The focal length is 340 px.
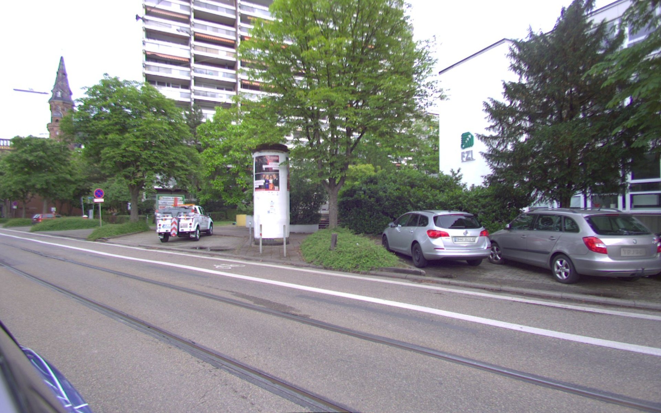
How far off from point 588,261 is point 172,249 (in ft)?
46.7

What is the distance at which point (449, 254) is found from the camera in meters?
8.20

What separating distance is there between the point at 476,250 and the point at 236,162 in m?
33.0

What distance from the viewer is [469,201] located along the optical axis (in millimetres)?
14396

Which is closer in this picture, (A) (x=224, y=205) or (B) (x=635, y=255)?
(B) (x=635, y=255)

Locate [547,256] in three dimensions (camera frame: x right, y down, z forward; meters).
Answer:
(4.89, 1.10, 7.56)

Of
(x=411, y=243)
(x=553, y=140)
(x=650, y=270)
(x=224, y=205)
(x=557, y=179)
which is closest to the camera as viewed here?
(x=650, y=270)

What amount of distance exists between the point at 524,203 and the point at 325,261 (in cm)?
851

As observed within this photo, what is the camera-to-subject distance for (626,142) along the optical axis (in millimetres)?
10640

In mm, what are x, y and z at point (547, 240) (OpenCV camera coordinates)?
(4875, 757, 7535)

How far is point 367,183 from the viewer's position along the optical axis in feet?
62.8

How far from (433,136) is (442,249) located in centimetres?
4076

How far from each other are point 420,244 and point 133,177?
23.5m

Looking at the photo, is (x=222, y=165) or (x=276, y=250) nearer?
(x=276, y=250)

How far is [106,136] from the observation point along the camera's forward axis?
2378cm

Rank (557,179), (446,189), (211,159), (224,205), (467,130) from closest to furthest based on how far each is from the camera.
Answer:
(557,179) → (446,189) → (467,130) → (211,159) → (224,205)

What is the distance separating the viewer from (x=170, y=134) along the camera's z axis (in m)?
24.1

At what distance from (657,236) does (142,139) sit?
24382mm

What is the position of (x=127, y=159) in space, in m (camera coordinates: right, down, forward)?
(-12.78, -2.84, 22.13)

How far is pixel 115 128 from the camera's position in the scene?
22338 mm

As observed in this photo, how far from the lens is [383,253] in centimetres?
909

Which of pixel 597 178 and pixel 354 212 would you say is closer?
pixel 597 178

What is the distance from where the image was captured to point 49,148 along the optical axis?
40.0m
